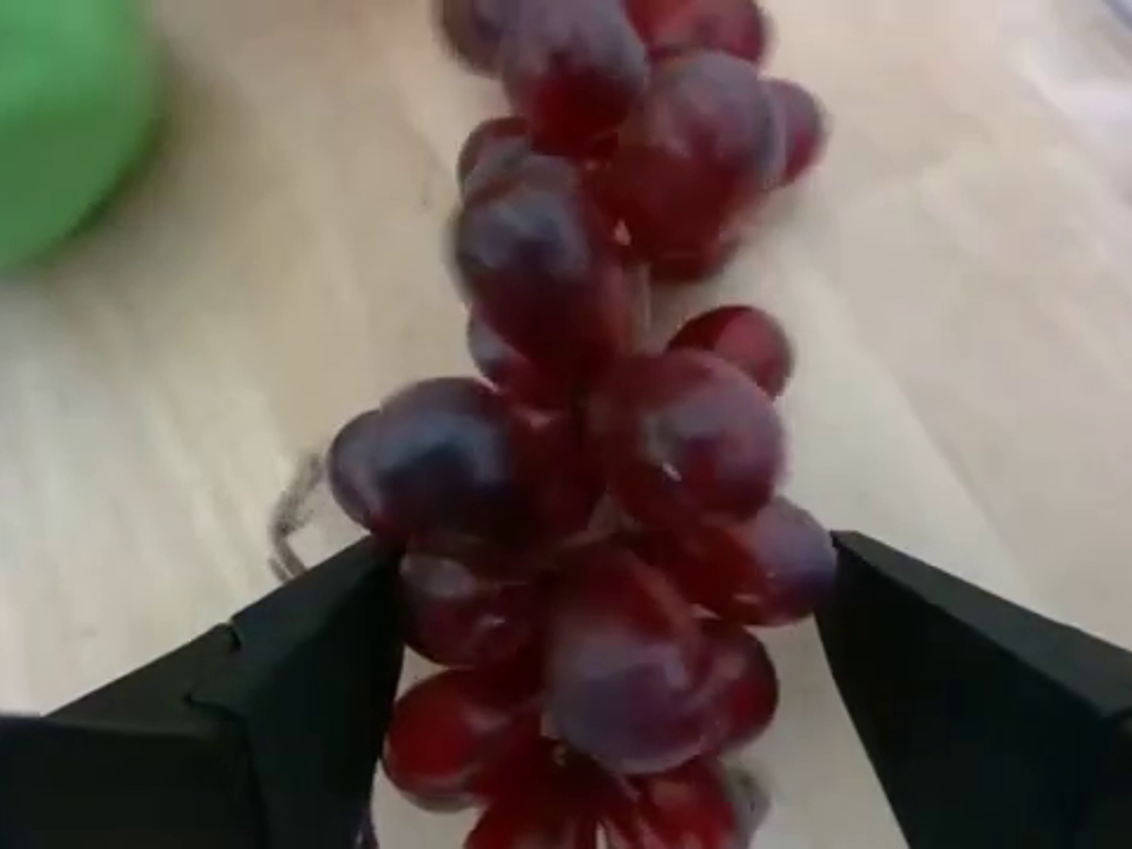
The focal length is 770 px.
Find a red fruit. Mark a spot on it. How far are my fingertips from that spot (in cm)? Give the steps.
Where the fingertips would meet: at (609, 560), depth ≈ 10.9 cm
Red fruit: at (736, 331), depth ≈ 11.0 cm
Ahead = object depth − fingertip depth = 11.0 − 10.9 = 0.1 cm
Right of the fingertips ≈ 1.9 cm
Down from the fingertips ≈ -3.3 cm
Total distance = √(ahead² + right² + down²) = √(0.1² + 1.9² + (-3.3)²) = 3.8 cm
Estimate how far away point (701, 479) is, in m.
0.08
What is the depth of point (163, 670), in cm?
6.6
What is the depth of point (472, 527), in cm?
8.8
